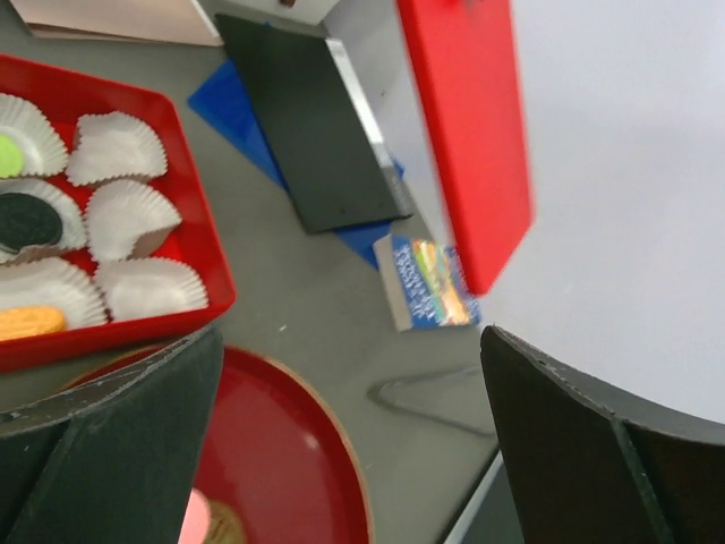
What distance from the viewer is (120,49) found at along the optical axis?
446 mm

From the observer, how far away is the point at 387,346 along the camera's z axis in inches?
22.09

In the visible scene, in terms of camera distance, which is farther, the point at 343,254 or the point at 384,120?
the point at 384,120

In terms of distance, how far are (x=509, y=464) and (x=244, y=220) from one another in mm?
403

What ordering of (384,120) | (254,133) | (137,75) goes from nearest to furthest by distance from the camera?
(137,75), (254,133), (384,120)

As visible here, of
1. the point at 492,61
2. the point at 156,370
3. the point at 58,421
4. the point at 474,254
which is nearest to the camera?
the point at 58,421

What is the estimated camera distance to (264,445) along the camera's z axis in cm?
37.8

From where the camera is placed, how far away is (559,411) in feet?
0.31

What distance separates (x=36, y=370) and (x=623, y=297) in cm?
67.8

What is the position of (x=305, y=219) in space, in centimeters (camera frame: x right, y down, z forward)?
(-6.9, -6.8, 53.8)

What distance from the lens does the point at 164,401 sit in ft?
0.34

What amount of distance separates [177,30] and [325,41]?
0.861 ft

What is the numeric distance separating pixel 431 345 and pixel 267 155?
0.34 metres

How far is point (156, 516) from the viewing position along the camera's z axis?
101mm

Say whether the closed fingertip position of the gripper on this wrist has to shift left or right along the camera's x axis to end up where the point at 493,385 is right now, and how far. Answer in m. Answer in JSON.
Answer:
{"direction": "right", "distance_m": 0.045}

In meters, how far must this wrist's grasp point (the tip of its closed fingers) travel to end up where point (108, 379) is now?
0.07

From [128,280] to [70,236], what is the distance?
5.1 cm

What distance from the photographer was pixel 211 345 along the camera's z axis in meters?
0.14

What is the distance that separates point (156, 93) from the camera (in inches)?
14.64

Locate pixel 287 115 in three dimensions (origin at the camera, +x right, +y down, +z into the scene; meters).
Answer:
(-0.100, -0.213, 0.588)

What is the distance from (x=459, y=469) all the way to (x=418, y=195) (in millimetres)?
443

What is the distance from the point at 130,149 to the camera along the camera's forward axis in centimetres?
37.3

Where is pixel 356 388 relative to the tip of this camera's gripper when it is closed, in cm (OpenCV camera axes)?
(-0.3, 10.4, 34.3)

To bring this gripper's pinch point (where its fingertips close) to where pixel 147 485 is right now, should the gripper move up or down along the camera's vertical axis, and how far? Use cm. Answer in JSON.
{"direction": "down", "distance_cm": 2.6}

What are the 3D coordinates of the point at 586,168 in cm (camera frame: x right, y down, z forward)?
(31.5, -15.1, 62.0)

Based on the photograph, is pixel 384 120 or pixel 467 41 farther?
pixel 384 120

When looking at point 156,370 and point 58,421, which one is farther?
point 156,370
